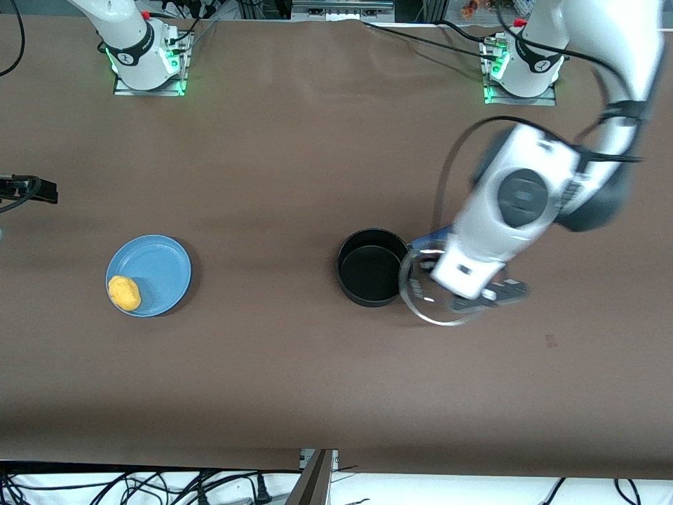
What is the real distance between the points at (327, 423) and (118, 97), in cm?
101.4
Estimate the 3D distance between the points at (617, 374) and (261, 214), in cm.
90.2
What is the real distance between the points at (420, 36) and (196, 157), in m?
0.724
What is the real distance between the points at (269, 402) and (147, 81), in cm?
89.6
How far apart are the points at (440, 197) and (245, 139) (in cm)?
53.2
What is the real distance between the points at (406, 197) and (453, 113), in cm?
28.6
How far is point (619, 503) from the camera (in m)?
0.945
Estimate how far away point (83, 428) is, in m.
0.985
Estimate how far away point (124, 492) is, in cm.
93.9
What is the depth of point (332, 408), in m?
0.995
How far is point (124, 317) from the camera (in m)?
1.050
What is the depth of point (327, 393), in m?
1.004
